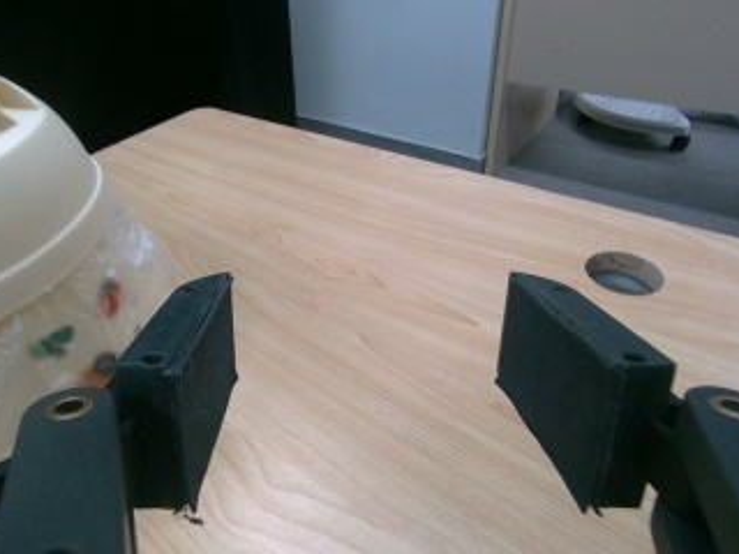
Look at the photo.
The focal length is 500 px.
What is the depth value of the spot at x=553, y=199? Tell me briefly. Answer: 442 millimeters from the camera.
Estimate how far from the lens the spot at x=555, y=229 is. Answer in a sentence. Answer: The depth is 407 millimeters.
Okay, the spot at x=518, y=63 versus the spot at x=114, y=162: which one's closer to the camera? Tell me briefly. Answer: The spot at x=114, y=162, it seems.
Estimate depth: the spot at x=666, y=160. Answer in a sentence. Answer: It's roughly 1700 millimeters from the lens.
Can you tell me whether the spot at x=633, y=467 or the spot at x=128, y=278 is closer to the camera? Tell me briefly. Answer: Going with the spot at x=633, y=467.
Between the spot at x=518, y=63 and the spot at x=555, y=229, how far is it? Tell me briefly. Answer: ~1208 millimeters
